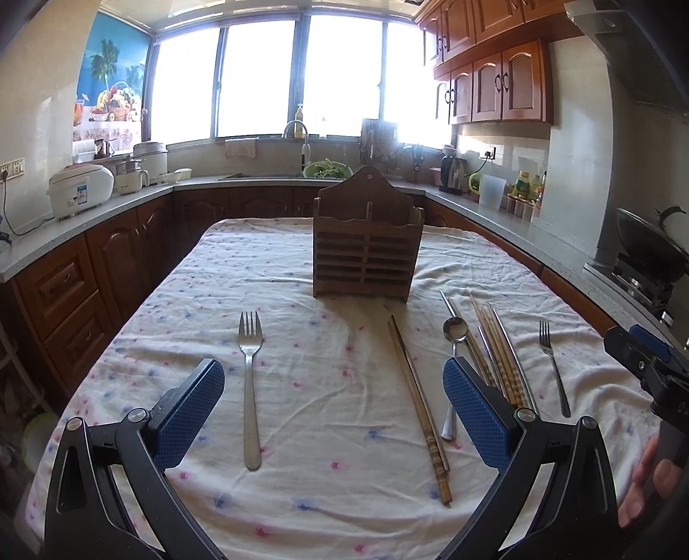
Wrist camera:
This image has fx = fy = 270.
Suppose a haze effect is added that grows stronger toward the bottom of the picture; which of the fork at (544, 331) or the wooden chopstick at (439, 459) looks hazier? the wooden chopstick
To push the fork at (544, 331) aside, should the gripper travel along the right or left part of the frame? right
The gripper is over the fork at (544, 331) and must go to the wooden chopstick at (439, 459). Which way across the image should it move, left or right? left
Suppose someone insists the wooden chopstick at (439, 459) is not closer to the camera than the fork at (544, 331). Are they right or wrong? wrong
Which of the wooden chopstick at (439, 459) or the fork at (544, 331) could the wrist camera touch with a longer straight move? the fork
